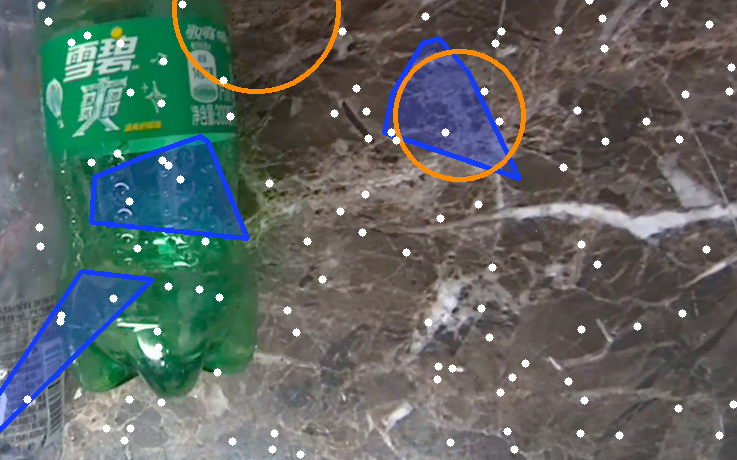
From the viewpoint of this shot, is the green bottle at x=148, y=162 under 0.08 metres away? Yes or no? No
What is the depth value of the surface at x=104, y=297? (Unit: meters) Approximately 0.172 metres
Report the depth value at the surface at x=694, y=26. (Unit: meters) Approximately 0.248 metres
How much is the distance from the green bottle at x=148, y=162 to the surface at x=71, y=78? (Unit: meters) Approximately 0.031 metres
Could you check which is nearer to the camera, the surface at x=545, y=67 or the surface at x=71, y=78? The surface at x=71, y=78
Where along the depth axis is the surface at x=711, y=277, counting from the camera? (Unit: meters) Approximately 0.255 metres
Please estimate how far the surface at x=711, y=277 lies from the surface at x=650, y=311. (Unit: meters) Approximately 0.020 metres
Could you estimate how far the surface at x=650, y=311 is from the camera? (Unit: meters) Approximately 0.253 metres
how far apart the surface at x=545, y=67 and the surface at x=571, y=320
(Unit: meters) Approximately 0.079 metres
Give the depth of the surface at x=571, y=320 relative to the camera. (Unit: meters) Approximately 0.250 metres
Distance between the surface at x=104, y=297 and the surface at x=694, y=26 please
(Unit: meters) Approximately 0.205 metres
